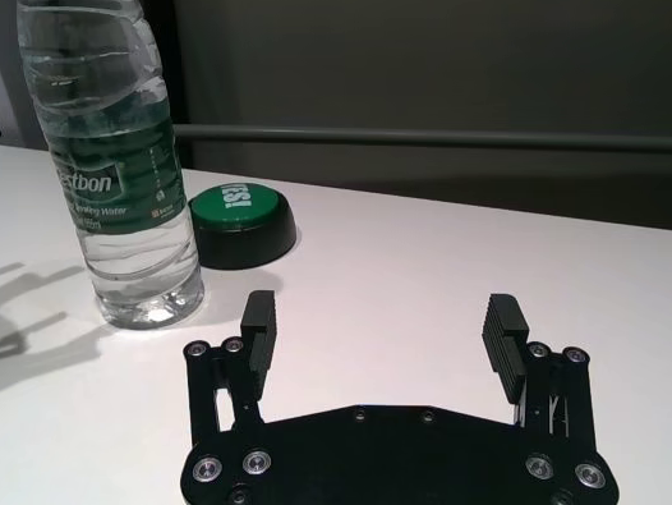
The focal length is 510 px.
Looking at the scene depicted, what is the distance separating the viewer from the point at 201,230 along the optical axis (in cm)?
34.0

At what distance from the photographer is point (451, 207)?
419 millimetres

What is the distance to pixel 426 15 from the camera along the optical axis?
77.6 cm

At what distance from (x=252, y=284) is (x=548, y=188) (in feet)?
2.418

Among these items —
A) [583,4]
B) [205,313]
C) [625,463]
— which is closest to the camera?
[625,463]

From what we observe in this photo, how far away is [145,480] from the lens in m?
0.211

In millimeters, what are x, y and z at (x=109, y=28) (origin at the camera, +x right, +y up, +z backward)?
(-98, 96, -216)

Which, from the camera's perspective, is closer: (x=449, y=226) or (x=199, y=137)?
(x=449, y=226)

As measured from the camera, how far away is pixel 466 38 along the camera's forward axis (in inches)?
30.89

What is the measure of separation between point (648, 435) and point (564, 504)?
16.7cm

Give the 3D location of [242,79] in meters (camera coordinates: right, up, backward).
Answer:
(-0.164, 0.302, -0.880)

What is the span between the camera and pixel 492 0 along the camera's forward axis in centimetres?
75.0

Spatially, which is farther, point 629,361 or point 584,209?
point 584,209

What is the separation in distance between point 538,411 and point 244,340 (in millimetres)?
84

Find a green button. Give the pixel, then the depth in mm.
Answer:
(239, 220), 340 mm

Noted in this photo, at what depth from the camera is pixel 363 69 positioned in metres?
0.837

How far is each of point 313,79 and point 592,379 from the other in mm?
724

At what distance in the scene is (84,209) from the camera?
9.83 inches
